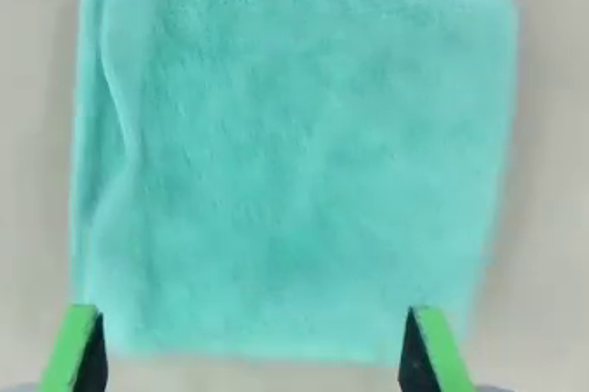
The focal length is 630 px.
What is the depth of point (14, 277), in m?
0.29
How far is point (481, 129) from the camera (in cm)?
23.9
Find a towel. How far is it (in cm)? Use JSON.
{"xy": [291, 135], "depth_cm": 24.3}
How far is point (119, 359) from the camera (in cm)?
30.1
